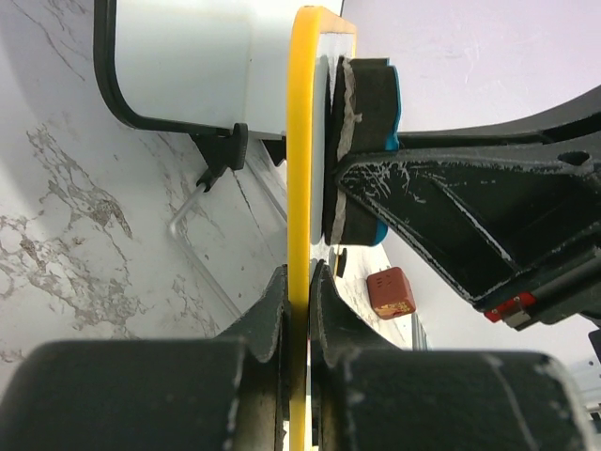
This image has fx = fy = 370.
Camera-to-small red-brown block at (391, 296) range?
It's roughly 54.7 centimetres from the lens.
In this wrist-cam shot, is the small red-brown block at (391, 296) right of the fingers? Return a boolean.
true
